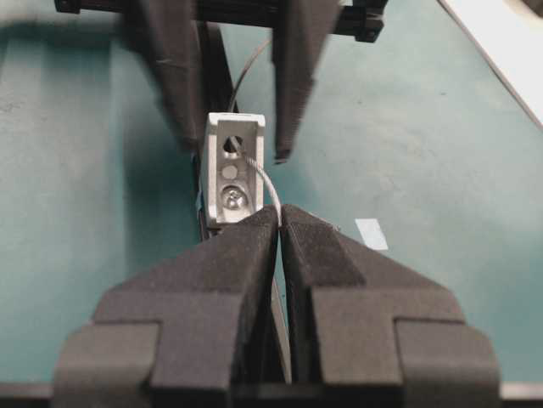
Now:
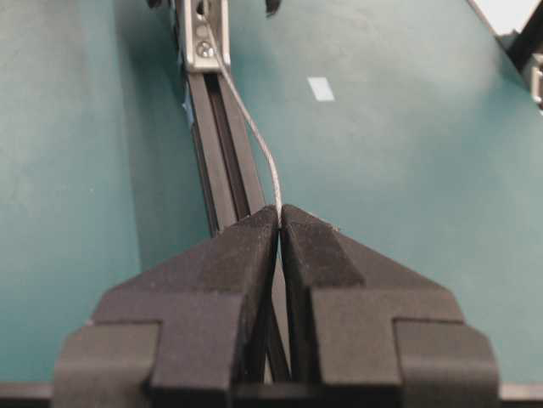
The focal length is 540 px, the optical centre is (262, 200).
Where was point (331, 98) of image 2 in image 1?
[383, 244]
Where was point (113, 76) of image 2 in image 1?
[116, 214]
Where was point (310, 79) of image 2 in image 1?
[357, 221]
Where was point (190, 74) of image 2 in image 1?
[211, 230]
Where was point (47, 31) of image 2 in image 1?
[44, 154]
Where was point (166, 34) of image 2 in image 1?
[186, 160]
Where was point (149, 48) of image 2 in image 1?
[164, 177]
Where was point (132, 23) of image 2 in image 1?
[146, 145]
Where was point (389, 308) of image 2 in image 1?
on the gripper
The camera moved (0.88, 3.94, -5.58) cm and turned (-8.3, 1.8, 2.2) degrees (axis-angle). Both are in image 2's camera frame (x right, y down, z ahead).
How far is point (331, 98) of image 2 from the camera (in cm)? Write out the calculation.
Same point in image 1: (383, 244)
Lens distortion: small
With the camera's turn undone = (383, 244) rotated by (8.3, -1.8, -2.2) degrees = (365, 161)
Disparity in y = 161 − 98 = 63 px
Pixels from centre = 161 − 200 = -39 px
Depth = (focal length × move down − pixels from centre × move ahead) / disparity = (540 × 3.94 − (-39) × (-5.58)) / 63 = (2127.6 − 217.62) / 63 = 1909.98 / 63 = 30.3 cm
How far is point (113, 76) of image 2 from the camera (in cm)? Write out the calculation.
Same point in image 1: (116, 214)
Lens distortion: small
With the camera's turn undone = (116, 214) rotated by (8.3, -1.8, -2.2) degrees = (96, 141)
Disparity in y = 141 − 76 = 65 px
Pixels from centre = 141 − 200 = -59 px
Depth = (focal length × move down − pixels from centre × move ahead) / disparity = (540 × 3.94 − (-59) × (-5.58)) / 65 = (2127.6 − 329.22) / 65 = 1798.38 / 65 = 27.7 cm
